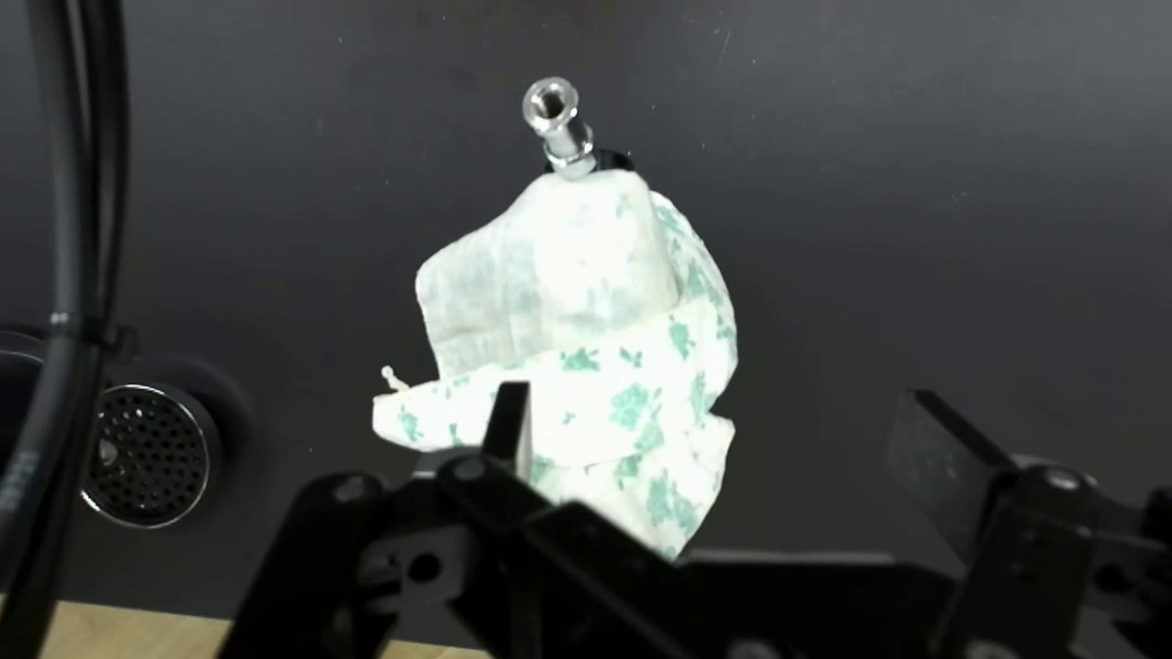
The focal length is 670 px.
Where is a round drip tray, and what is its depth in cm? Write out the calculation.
Pixel: (157, 449)
Edge pixels: (141, 527), (168, 386)
Size in pixels = sqrt((168 - 141)^2 + (527 - 386)^2) = 144 px
True size ≈ 9.3 cm
Depth = focal length * true size / size in pixels = 670 * 9.3 / 144 = 43.3 cm
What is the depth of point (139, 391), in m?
0.407
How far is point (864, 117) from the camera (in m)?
0.407
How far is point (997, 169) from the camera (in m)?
0.409
